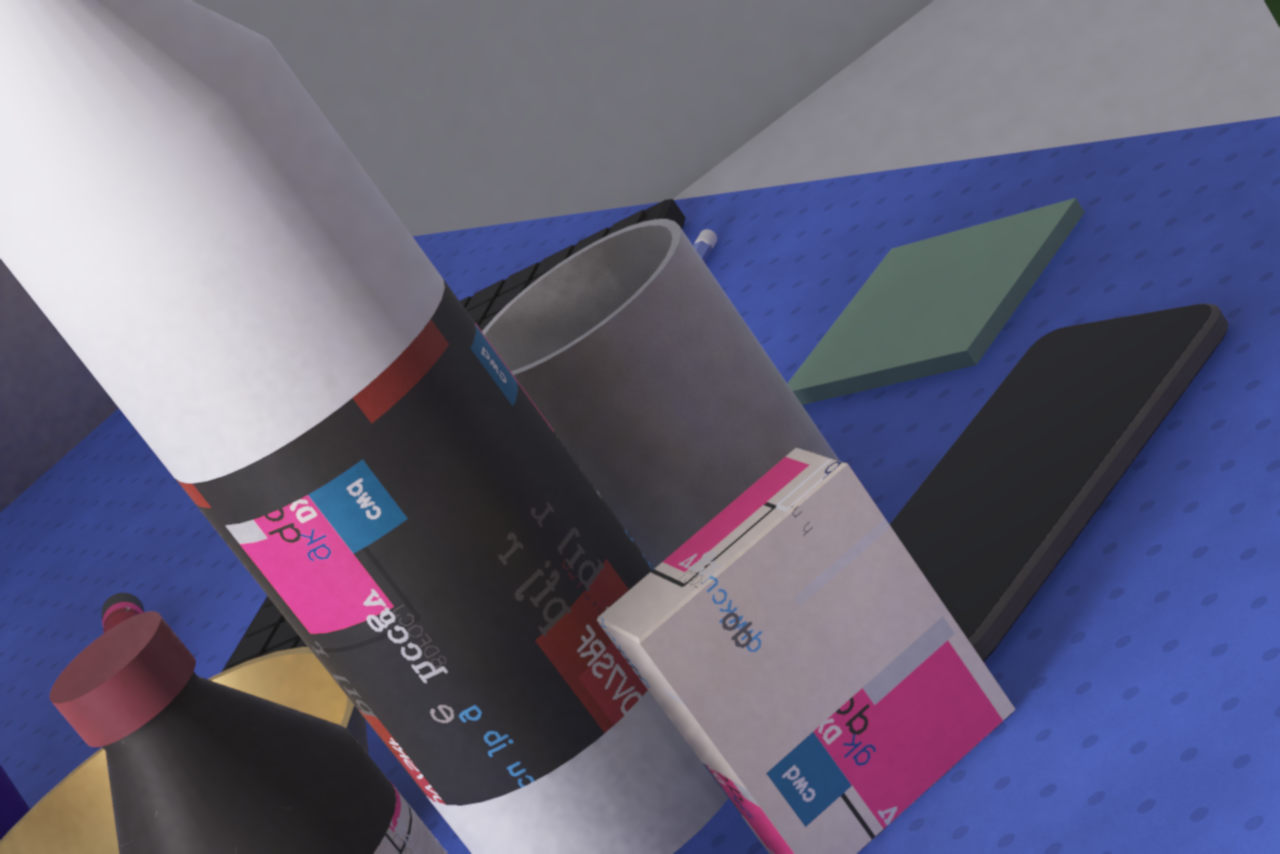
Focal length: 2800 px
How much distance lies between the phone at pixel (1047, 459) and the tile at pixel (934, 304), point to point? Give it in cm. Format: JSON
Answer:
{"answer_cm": 15.7}
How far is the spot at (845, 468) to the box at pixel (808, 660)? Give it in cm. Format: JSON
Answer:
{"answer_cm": 4.8}
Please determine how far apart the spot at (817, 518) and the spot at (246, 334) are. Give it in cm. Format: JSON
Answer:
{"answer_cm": 14.7}
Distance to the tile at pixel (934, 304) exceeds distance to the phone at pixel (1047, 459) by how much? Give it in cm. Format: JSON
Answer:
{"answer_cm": 14.7}
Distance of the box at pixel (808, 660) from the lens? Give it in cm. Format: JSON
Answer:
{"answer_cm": 68.3}
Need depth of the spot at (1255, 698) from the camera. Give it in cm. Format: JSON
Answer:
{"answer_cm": 65.1}
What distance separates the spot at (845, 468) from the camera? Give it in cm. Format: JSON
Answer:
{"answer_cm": 68.0}
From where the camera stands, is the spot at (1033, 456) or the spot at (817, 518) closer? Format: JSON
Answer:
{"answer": "spot at (817, 518)"}
